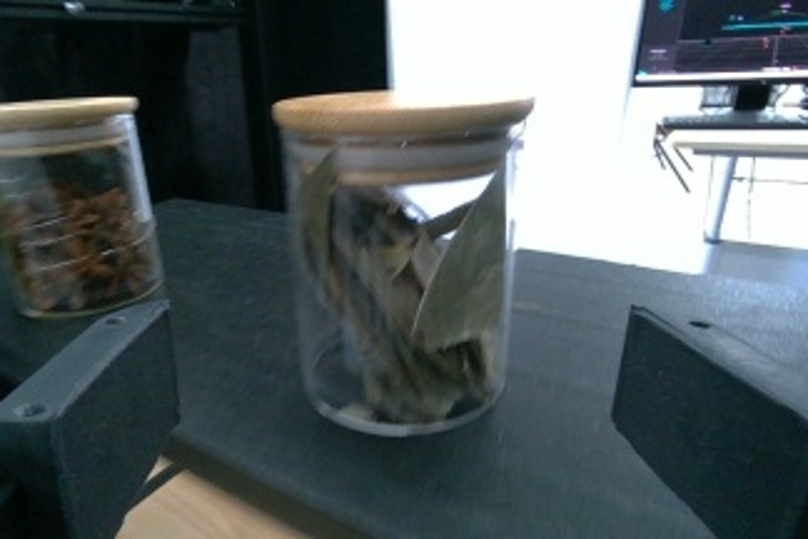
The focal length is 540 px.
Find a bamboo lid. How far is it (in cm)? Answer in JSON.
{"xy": [357, 113], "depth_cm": 11.8}
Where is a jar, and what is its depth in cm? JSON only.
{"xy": [397, 160], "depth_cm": 12.2}
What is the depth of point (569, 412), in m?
0.154
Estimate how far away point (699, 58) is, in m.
1.425
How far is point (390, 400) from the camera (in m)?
0.145
